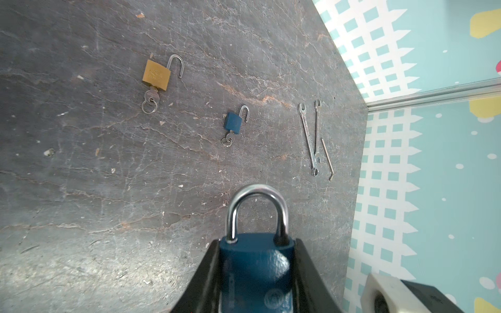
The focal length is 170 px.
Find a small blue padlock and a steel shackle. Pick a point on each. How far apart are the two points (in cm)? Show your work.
Small blue padlock: at (256, 257), depth ~ 8.2 cm
Steel shackle: at (258, 189), depth ~ 8.7 cm
Gap in the image plane ~ 2.8 cm
Depth gap = 8.7 - 8.2 = 0.5 cm
Total distance = sqrt(gap in the image plane**2 + depth gap**2) = sqrt(2.8**2 + 0.5**2) = 2.8 cm
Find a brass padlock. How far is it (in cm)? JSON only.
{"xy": [155, 76], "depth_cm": 19.6}
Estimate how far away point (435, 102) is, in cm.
60.5
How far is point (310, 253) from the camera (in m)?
0.419
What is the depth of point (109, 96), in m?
0.177
